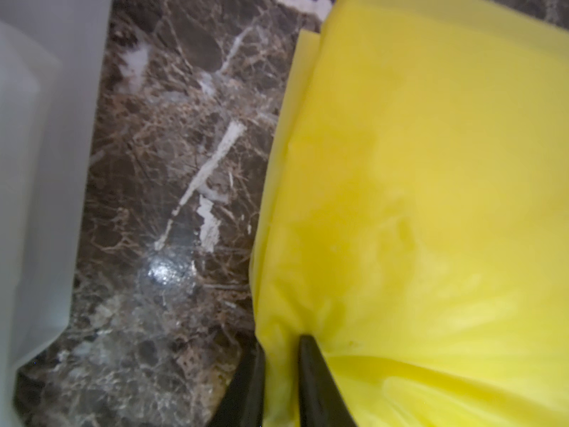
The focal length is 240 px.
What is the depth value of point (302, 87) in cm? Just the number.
8.9
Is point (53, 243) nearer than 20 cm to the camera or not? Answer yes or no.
yes
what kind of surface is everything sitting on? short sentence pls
It's a shiny dark brown marble-look surface with white veins.
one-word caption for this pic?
Yellow
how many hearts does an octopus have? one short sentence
An octopus has three hearts.
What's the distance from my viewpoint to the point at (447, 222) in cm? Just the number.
9.0
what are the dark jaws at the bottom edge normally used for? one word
Gripping
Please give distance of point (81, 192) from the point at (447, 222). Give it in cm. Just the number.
13.4
